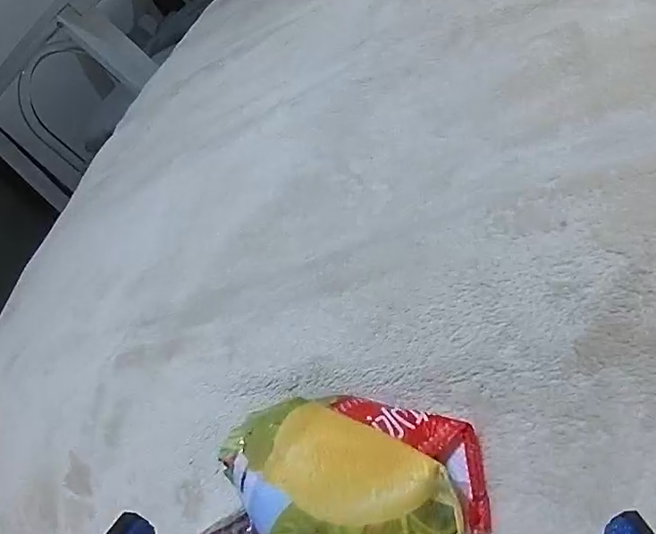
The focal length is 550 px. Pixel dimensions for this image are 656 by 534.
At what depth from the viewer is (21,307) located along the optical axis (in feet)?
1.58

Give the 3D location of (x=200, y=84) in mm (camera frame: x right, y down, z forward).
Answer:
(-139, -203, 569)

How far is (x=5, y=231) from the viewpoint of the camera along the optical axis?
1320 millimetres

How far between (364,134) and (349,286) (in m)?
0.10

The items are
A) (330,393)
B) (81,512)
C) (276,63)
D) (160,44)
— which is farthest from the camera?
(160,44)

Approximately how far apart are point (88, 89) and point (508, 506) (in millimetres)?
1766

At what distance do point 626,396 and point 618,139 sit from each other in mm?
100

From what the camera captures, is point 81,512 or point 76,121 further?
point 76,121

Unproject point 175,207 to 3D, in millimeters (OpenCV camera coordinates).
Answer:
(-103, -43, 363)

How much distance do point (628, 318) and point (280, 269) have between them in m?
0.15

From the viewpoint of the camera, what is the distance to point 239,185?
32.5 cm

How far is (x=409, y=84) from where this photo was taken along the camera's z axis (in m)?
0.29

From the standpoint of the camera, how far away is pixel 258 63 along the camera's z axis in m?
0.48

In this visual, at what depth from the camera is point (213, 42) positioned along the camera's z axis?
2.304ft

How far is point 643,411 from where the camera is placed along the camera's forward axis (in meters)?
0.12

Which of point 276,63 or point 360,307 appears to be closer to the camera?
point 360,307

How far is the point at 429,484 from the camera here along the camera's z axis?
129mm

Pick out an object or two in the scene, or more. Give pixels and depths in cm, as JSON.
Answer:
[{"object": "chip bag", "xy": [359, 487], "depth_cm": 12.8}]
